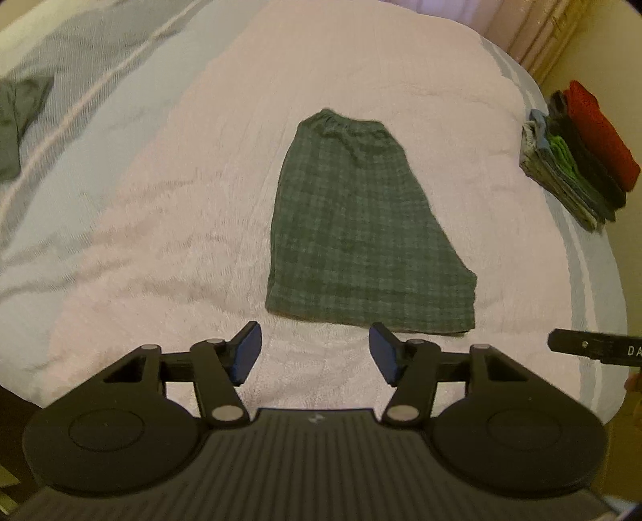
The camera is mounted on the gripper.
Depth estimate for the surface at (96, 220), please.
14 in, roughly.
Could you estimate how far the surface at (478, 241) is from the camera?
17 in from the camera.
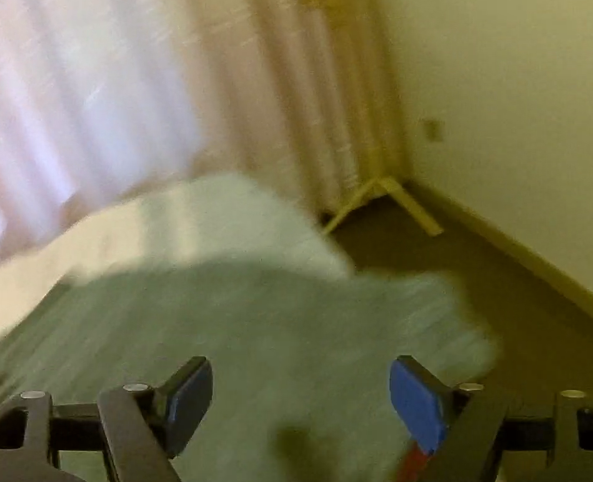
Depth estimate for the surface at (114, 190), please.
48 in, roughly.
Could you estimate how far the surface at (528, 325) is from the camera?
43 in from the camera.
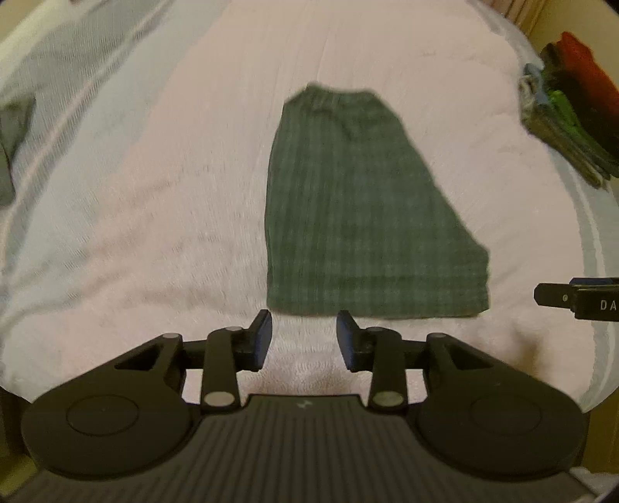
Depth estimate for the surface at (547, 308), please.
13 in, roughly.
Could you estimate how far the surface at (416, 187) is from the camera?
15 in from the camera.
